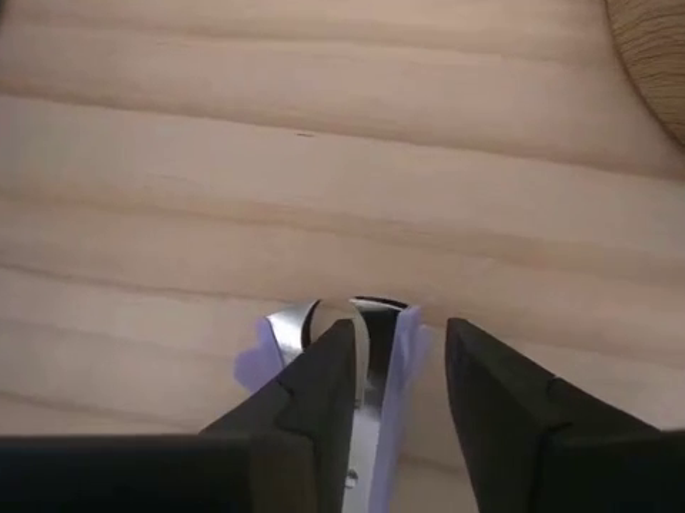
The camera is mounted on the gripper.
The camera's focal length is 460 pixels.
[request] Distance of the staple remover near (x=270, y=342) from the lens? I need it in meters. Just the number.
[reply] 0.135
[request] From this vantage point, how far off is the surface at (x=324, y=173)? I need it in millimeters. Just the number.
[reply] 143
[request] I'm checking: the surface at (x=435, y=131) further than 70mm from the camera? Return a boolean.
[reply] true
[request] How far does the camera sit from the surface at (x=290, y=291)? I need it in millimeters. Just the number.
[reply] 141
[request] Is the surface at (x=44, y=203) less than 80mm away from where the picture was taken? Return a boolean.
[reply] false
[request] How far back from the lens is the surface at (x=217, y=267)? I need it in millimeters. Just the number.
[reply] 145
